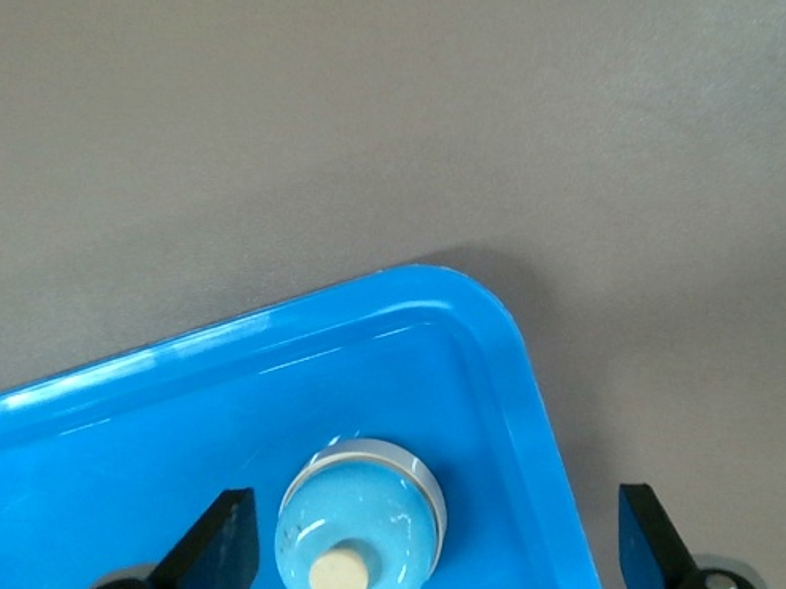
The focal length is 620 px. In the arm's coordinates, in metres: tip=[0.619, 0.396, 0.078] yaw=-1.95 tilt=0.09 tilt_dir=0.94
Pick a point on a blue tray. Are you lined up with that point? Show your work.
Blue tray: pixel (94, 462)
Where the gripper would land: (466, 409)
Offset right in the image ≈ -0.153 m
Offset up in the image ≈ -0.024 m
Image right, in the arm's axes = (cos(yaw), sin(yaw)) = (cos(-1.95), sin(-1.95)) = (-0.370, -0.929)
Image up, in the arm's axes = (-sin(yaw), cos(yaw)) = (0.929, -0.370)
Move = offset right × image right + offset up × image up = -0.153 × (-0.370, -0.929) + (-0.024) × (0.929, -0.370) = (0.034, 0.151) m
New position = tip + move = (0.619, 0.396) + (0.034, 0.151) = (0.653, 0.547) m
Distance to move = √(0.034² + 0.151²) = 0.155 m
Lined up (within 0.02 m)? 0.155 ≥ 0.02, so no
